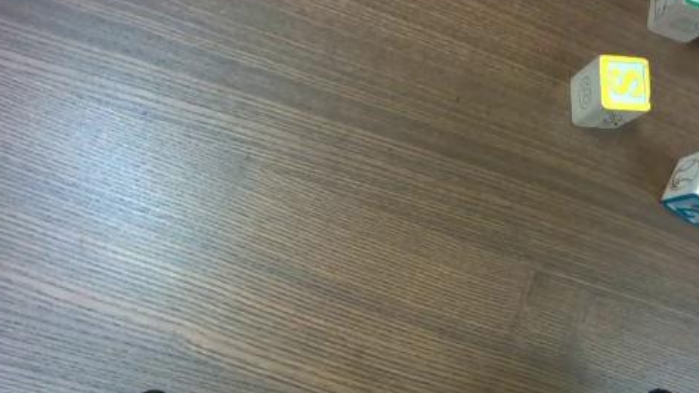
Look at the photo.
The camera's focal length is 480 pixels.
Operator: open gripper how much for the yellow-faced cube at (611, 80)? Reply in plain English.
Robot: Roughly 1.6 inches.
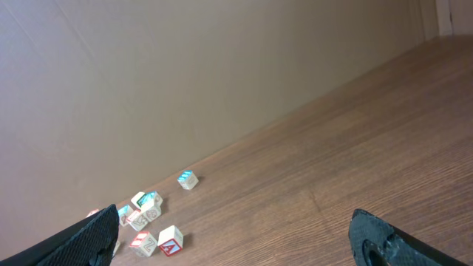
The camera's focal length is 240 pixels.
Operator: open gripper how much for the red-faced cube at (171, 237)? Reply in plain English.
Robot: Roughly 1.5 inches.
